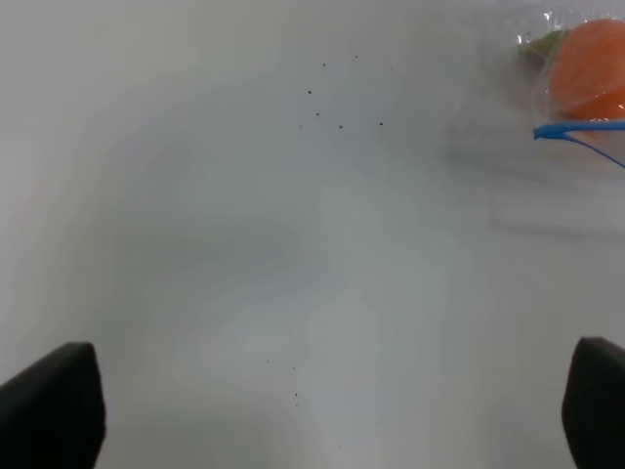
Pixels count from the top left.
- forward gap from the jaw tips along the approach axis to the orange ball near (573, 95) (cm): 34
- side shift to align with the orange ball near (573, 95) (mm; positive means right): 187
